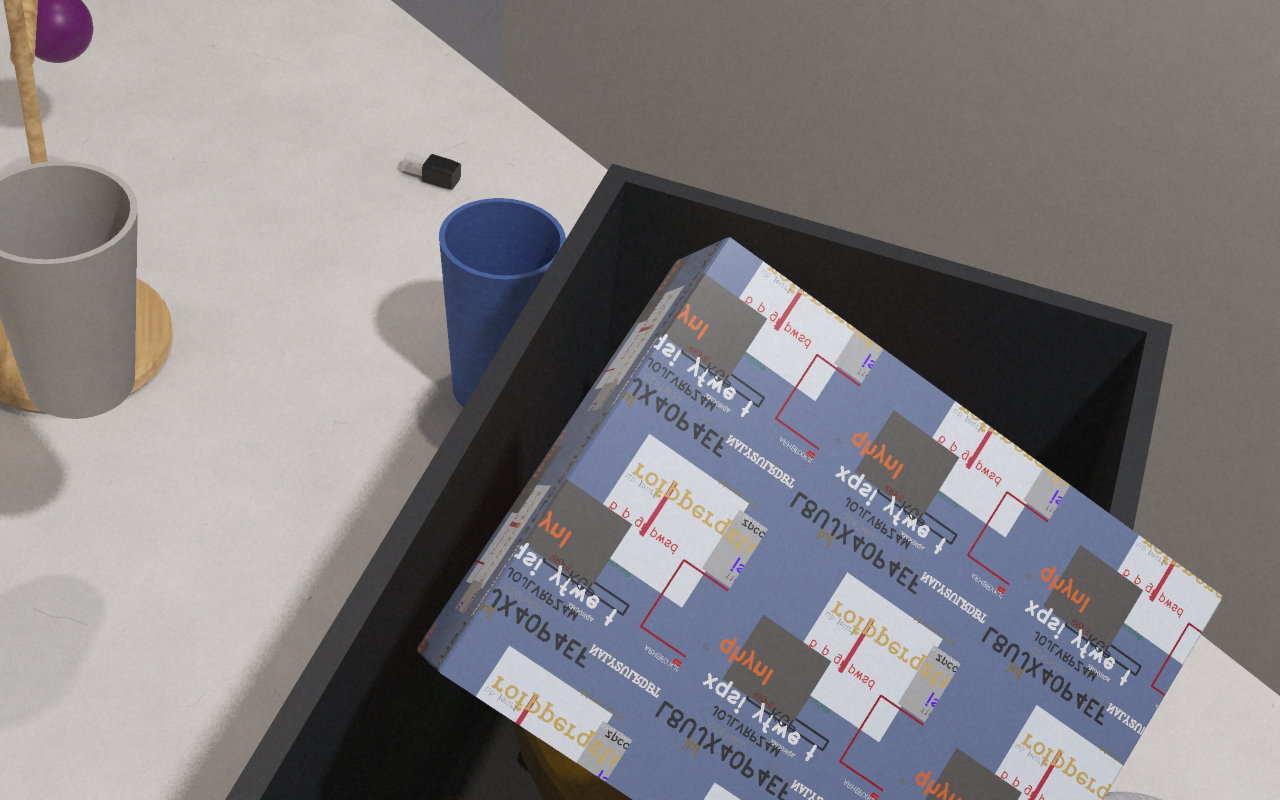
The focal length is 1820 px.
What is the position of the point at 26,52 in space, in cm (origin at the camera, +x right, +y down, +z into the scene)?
(-30.0, -17.0, 89.0)

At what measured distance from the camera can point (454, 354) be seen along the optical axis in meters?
1.00

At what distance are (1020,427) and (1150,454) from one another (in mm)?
599

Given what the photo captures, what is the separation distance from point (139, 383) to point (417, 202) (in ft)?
0.76

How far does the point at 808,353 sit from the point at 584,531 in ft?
0.30

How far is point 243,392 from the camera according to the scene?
1016mm

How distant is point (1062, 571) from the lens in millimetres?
590

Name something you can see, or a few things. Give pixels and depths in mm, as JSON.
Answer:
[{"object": "cup", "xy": [74, 296], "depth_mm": 757}, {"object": "ball", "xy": [62, 30], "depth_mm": 1050}]

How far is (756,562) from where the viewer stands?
56.7cm

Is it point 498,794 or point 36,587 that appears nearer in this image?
point 498,794

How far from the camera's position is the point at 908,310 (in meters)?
0.82

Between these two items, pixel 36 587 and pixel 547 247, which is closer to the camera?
pixel 36 587

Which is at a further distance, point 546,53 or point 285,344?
point 546,53

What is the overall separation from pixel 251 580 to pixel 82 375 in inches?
6.67

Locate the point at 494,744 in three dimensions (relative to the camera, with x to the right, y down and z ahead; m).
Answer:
(-0.069, 0.163, 0.861)

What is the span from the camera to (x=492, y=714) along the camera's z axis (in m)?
0.87

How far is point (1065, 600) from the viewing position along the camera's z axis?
1.936 feet

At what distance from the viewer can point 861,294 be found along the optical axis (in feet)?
2.70
